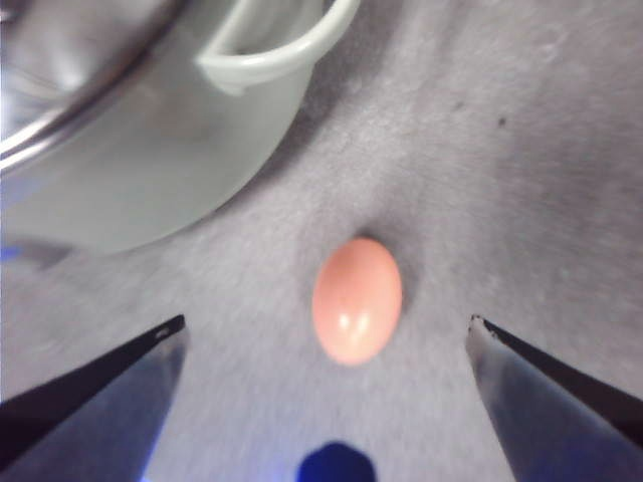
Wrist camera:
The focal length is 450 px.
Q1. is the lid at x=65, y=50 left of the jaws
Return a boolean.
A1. True

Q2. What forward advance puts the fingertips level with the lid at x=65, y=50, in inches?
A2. 7.1 in.

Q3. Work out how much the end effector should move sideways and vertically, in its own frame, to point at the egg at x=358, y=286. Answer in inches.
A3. The gripper should go 0.5 in to the right and 1.0 in down.

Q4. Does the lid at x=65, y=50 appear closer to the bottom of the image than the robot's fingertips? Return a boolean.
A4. False.

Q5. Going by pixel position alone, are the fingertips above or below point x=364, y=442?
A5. The fingertips appear above point x=364, y=442 in the frame.

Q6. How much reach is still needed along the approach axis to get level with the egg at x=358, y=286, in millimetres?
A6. Looks like 75 mm.

